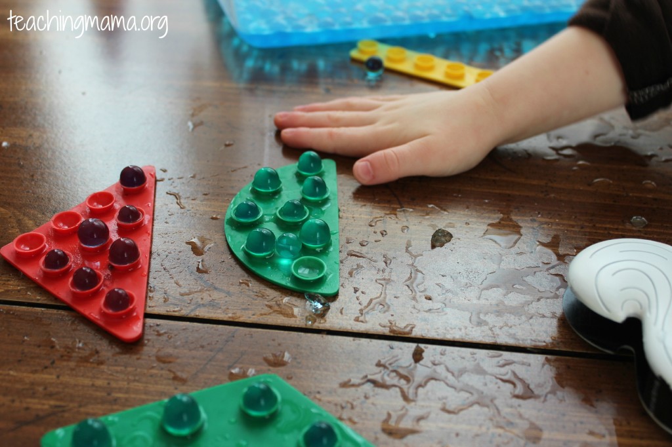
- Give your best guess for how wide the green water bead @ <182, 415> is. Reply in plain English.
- Somewhere near 0.5 inches.
